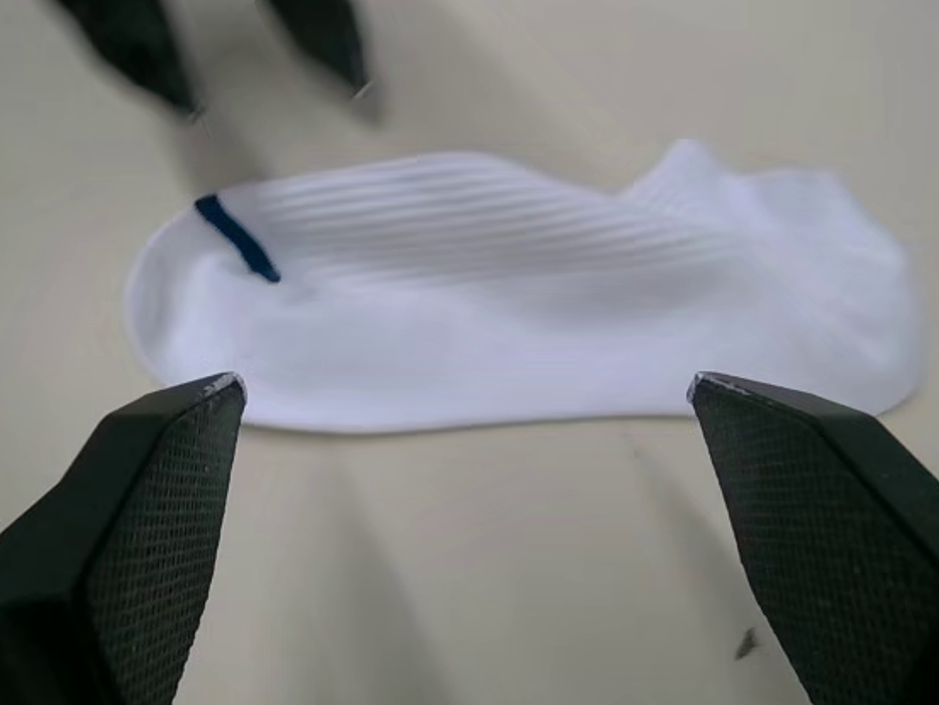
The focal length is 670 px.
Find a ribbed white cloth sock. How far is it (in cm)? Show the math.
Position in the image: (519, 285)
Edges: (126, 304), (908, 271)
Size in pixels = √((908 - 126)² + (304 - 271)²) = 783 px
True size ≈ 23.7 cm
Depth = focal length · true size / size in pixels = 670 · 23.7 / 783 = 20.3 cm
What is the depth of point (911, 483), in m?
0.064
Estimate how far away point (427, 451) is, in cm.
16.9
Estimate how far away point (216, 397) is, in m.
0.090
